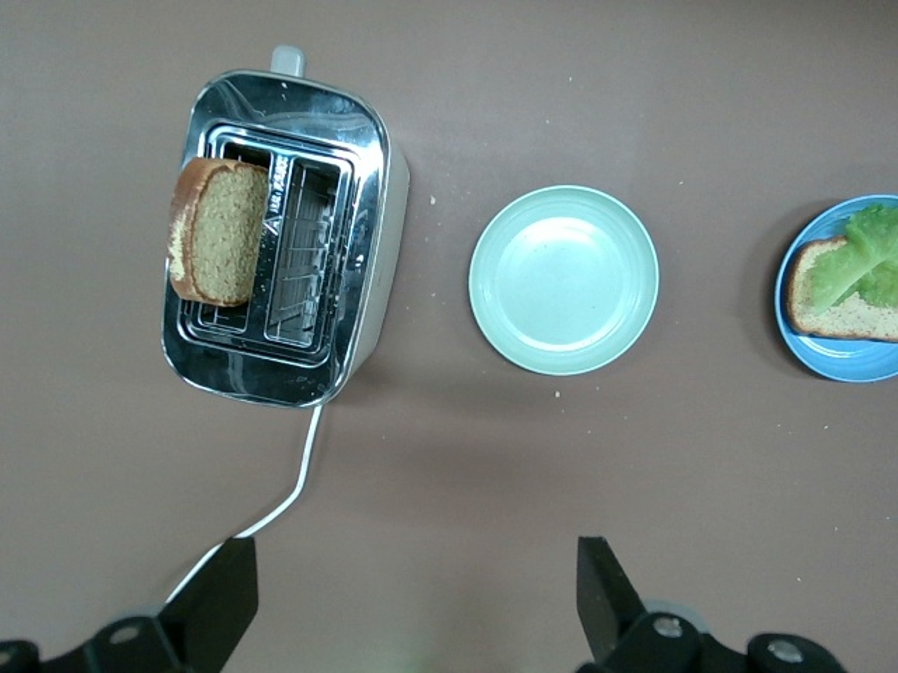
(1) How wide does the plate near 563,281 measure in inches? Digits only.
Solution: 7.8
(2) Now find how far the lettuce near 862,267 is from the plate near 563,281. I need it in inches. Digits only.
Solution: 12.1
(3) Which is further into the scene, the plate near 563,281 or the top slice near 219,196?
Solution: plate
